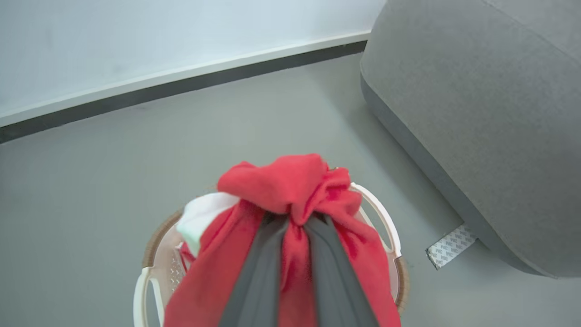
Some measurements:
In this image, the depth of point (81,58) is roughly 17.7 inches.
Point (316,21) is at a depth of 24.2 inches.
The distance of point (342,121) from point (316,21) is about 11.7 inches.
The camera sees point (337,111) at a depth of 24.1 inches.
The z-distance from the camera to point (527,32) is 10.3 inches.
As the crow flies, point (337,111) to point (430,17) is 11.7 inches.
